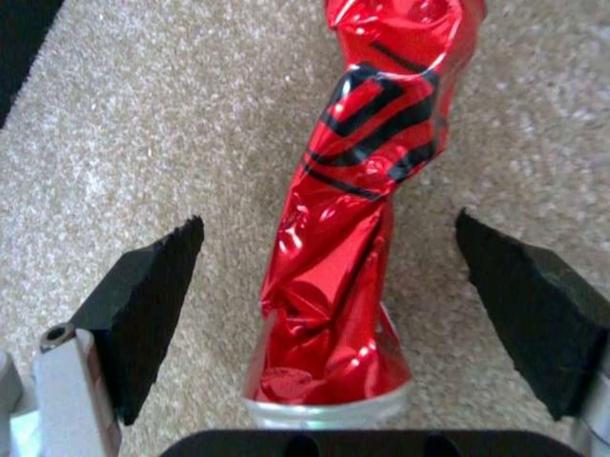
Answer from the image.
So how much further back is the beige carpet at column 128, row 127 than the can at column 356, row 209, then?
9.3 centimetres

So how much further back is the spot at pixel column 427, row 275 than the spot at pixel column 318, row 416, then?
3.9 centimetres

So how much further back is the spot at pixel column 226, row 291 than the spot at pixel column 505, row 73, then?
3.7 centimetres

